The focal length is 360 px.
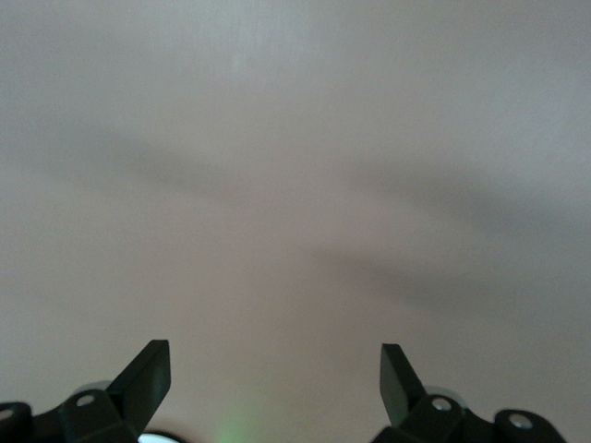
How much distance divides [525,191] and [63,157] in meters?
0.476

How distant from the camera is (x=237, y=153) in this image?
36.0 centimetres

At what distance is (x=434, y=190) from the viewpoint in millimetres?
348

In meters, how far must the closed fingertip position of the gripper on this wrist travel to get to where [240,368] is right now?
0.321

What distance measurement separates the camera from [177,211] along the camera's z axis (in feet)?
1.281

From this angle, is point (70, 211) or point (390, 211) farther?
point (70, 211)

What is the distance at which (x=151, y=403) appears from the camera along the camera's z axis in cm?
13.3

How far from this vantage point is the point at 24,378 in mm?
512

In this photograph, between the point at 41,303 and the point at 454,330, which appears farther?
the point at 41,303

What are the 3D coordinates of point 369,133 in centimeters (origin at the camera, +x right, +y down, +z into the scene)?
(6.7, -8.7, 33.7)

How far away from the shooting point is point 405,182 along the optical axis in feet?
1.143

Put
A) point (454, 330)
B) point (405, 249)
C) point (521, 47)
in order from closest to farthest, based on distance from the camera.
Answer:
point (521, 47) → point (405, 249) → point (454, 330)

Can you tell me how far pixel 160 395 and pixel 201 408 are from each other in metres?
0.400

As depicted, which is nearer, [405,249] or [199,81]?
[199,81]

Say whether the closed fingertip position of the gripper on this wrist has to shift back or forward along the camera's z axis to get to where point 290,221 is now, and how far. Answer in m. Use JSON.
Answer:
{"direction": "forward", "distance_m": 0.213}

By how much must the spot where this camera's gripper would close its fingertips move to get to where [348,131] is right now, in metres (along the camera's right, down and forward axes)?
(0.058, -0.151, 0.175)

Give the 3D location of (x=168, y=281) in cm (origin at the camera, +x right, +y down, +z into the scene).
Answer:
(-15.4, 6.7, 42.3)

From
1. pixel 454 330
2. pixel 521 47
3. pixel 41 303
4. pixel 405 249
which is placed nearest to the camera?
pixel 521 47

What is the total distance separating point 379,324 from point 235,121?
270 mm

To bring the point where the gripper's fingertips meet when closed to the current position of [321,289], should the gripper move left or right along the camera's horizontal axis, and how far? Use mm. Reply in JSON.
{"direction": "right", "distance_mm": 36}

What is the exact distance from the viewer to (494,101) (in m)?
0.314

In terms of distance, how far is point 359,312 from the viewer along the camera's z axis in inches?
15.95

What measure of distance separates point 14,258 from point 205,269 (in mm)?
248

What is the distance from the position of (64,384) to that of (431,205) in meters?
0.549

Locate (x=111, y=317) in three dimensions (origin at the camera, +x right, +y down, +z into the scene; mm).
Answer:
(-239, 118, 453)

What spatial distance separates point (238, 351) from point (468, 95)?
1.237ft

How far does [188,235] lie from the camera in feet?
1.308
